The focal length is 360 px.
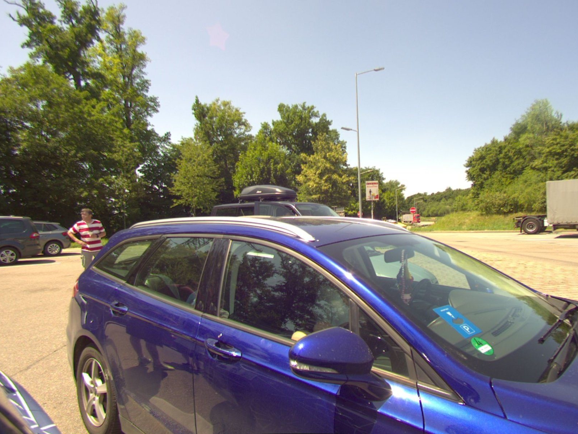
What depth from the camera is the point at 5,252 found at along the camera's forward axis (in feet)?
43.4

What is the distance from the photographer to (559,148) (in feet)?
114

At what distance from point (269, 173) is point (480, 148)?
31.9 m

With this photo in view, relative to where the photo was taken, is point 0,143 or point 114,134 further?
point 114,134

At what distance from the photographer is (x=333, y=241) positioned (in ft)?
8.23

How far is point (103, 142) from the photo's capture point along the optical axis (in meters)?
28.4

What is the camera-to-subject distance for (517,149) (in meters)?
46.3

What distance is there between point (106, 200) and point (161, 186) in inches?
582

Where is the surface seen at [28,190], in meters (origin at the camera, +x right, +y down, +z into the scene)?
(-16.89, -1.67, 24.19)

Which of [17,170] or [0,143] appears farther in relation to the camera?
[0,143]

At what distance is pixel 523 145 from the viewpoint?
45801 mm

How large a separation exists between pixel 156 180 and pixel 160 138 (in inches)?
312

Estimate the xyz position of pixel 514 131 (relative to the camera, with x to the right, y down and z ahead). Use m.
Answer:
(30.52, -11.26, 47.45)

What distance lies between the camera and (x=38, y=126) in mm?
28010

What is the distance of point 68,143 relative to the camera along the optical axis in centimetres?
2924

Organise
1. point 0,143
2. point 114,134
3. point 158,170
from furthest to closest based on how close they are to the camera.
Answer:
point 158,170
point 114,134
point 0,143

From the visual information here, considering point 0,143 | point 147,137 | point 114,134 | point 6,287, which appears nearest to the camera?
point 6,287

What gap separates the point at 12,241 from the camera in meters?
13.2

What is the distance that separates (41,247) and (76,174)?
14116 millimetres

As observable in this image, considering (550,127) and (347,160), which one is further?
(550,127)

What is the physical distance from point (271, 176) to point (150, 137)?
13.5 m

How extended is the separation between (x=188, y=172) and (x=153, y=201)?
9.62 meters

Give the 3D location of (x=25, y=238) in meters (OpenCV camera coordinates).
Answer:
(-9.48, 0.74, 13.47)
